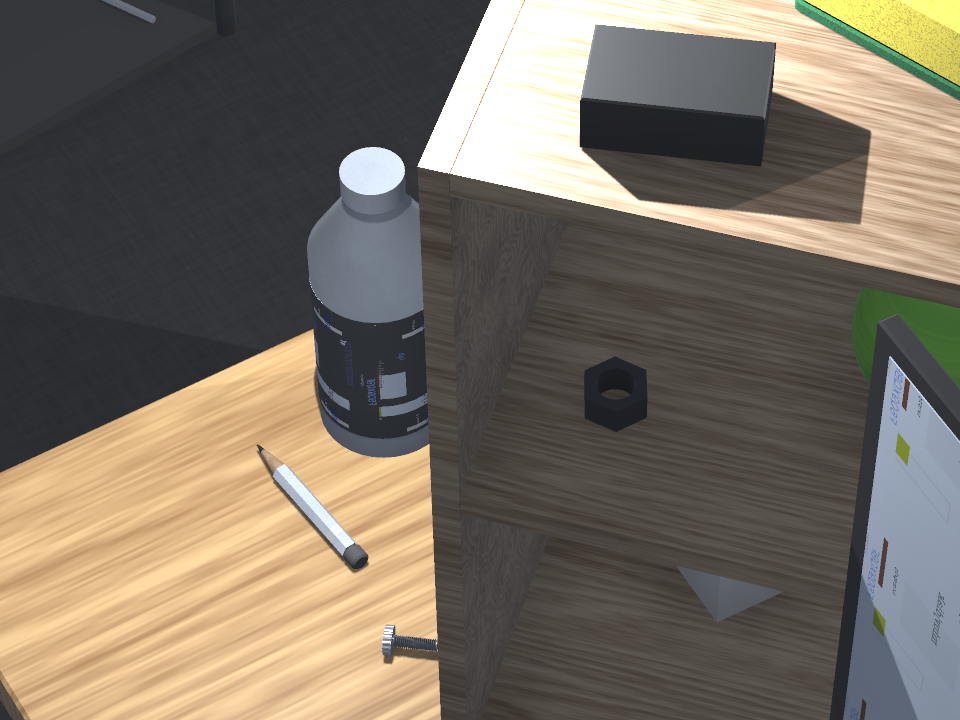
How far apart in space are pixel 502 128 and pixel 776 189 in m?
0.103

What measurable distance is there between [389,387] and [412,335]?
0.036 m

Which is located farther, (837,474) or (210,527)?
(210,527)

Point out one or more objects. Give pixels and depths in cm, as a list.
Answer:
- box (677,95): 117.1 cm
- pencil (316,511): 157.0 cm

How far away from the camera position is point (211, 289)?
2663mm

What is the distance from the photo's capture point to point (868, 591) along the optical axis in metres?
1.174

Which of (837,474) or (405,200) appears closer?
(837,474)

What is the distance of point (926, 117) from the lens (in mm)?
1198

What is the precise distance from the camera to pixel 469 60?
1219 mm

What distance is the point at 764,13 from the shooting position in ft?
4.048

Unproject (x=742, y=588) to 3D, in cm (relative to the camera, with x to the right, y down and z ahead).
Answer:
(12.1, 10.5, 151.0)

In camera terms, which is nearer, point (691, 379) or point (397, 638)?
point (691, 379)

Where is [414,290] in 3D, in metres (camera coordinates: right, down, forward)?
(-0.030, -0.032, 1.515)

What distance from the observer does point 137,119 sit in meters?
2.788

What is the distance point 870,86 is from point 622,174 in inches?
4.03

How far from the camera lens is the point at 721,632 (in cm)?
151.7

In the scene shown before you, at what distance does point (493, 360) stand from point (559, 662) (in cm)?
22.4

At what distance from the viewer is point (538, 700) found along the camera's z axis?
58.84 inches
